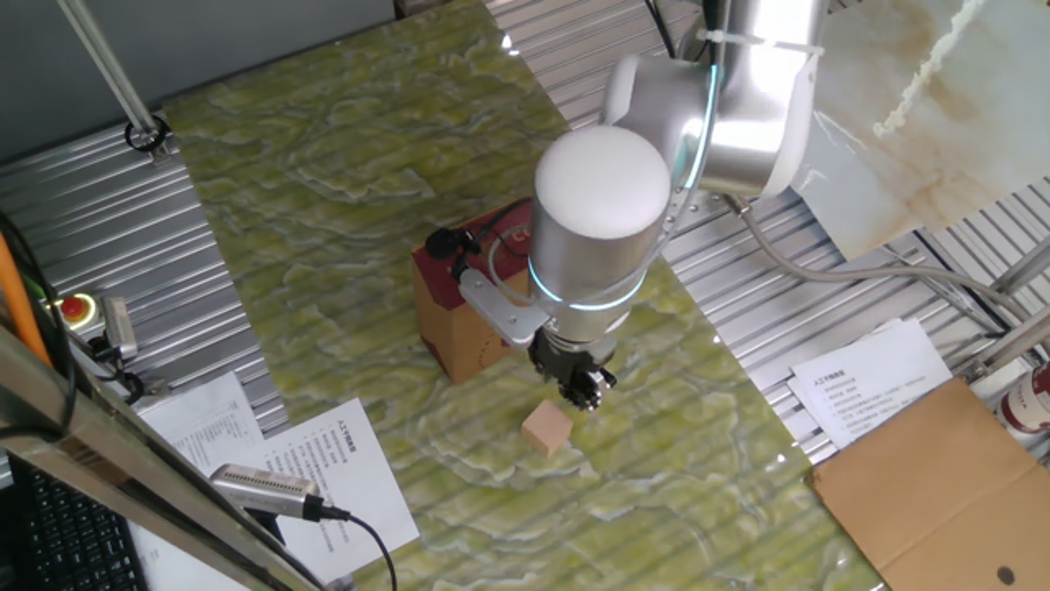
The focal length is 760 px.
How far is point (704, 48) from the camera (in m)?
0.993
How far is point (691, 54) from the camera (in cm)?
101.7
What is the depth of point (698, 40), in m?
1.000
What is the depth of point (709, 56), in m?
0.994
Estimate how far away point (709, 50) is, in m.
0.988
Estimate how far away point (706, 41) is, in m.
0.986
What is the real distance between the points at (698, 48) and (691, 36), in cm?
2.5
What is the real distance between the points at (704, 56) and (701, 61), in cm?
0.9
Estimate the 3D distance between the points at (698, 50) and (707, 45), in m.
0.019
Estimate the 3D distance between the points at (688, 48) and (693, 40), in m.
0.014
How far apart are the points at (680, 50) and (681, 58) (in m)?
0.014
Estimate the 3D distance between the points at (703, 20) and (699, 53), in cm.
4.6
